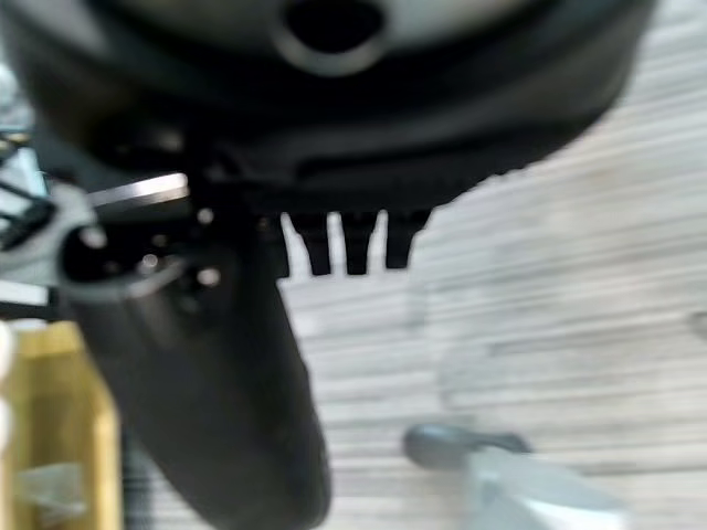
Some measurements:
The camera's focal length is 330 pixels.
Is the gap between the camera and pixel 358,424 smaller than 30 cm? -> No.
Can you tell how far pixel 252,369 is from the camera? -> 6.9 cm.
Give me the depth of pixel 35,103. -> 4.7 cm.
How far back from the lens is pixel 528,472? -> 26.3 cm.
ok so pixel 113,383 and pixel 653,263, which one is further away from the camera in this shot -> Pixel 653,263.
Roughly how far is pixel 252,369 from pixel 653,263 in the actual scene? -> 61.5 cm.
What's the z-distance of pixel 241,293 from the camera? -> 6.5 cm.
